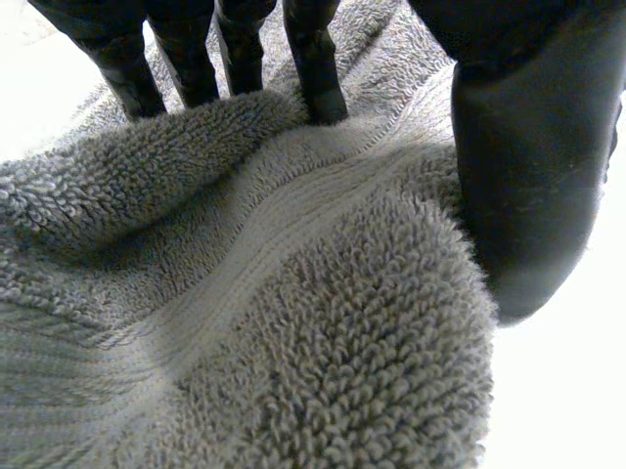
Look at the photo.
Give me the depth of point <38, 61>. Reply in plain English. -> Along the camera's viewing axis, point <38, 61> is 50.7 cm out.
What's the distance from my viewpoint to point <23, 62>? Reply in plain English. -> The picture puts point <23, 62> at a depth of 51.7 cm.
Compute the norm of the vector from point <23, 62> to point <38, 61>. Reply in plain English. -> Point <23, 62> and point <38, 61> are 2.8 cm apart.
